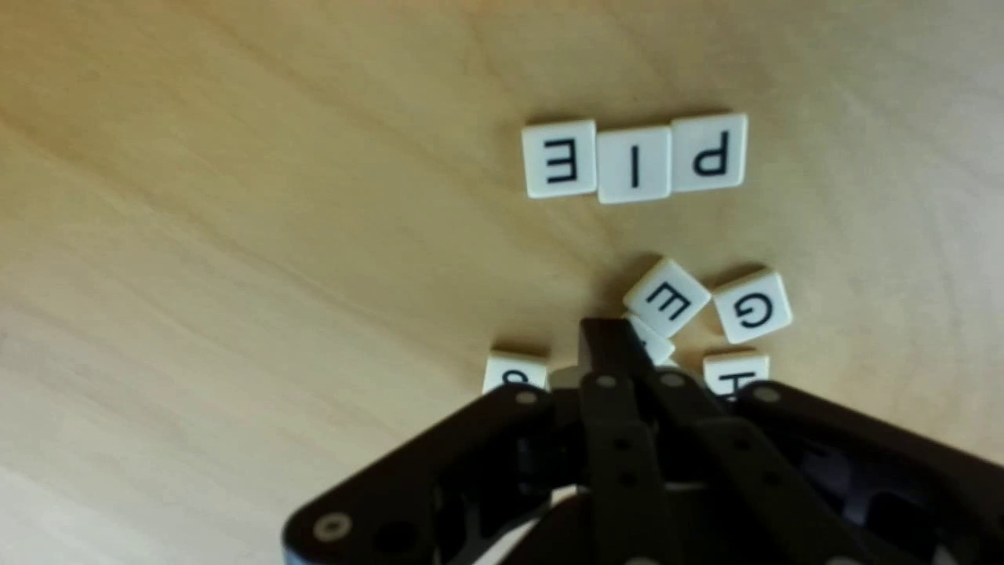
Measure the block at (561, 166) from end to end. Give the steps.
Physical span ≈ 1.9 cm
Endpoints: (557, 123), (564, 195)
Span in pixels = √((564 - 557)² + (195 - 123)²) = 72 px
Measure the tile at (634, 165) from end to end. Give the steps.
Physical span ≈ 1.9 cm
Endpoints: (633, 128), (635, 201)
Span in pixels = √((635 - 633)² + (201 - 128)²) = 73 px
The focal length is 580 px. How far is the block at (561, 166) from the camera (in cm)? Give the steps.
Distance from the camera = focal length × physical span / span in pixels = 580 × 1.9 / 72 = 15.3 cm
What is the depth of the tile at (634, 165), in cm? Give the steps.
Distance from the camera = focal length × physical span / span in pixels = 580 × 1.9 / 73 = 15.1 cm
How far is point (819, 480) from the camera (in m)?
0.11
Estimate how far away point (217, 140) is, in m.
0.15
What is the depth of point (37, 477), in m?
0.21
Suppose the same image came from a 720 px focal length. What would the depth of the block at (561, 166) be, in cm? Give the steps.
Distance from the camera = focal length × physical span / span in pixels = 720 × 1.9 / 72 = 19.0 cm
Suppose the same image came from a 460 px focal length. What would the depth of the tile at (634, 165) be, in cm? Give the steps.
Distance from the camera = focal length × physical span / span in pixels = 460 × 1.9 / 73 = 12.0 cm
